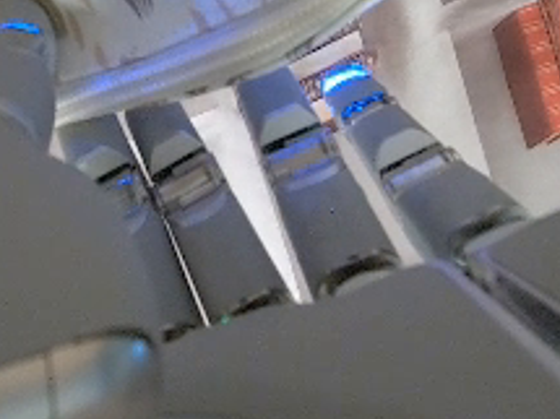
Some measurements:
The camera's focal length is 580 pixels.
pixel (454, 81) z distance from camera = 21.4 in.
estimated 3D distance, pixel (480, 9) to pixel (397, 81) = 3.1 in.
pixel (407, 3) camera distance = 20.8 in.
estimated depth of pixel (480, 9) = 20.4 in.
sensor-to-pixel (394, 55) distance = 21.4 in.
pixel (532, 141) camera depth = 21.4 in.
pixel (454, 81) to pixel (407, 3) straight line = 2.8 in.
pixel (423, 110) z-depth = 21.8 in.
